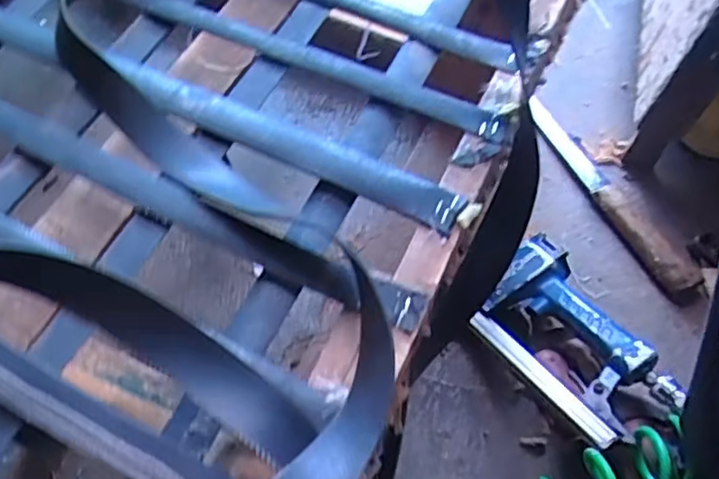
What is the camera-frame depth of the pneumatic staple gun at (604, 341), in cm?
60.7
